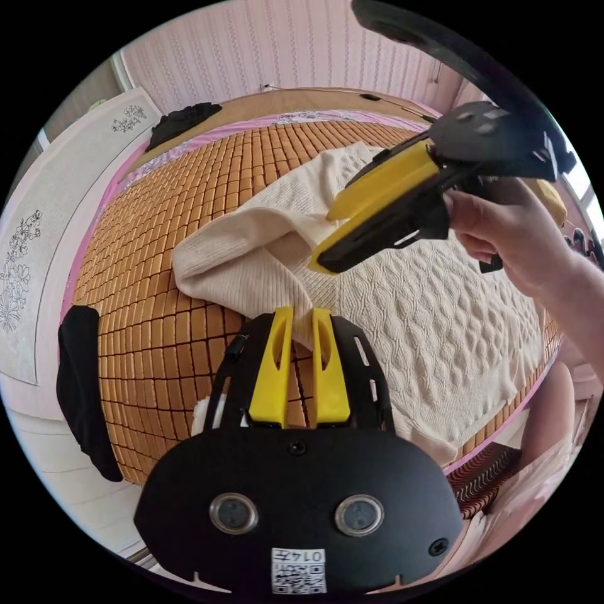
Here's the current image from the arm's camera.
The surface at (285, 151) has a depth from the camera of 30.5 cm.
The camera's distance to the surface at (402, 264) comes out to 20.4 cm.
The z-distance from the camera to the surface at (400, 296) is 19.0 cm.
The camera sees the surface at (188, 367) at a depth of 18.3 cm.
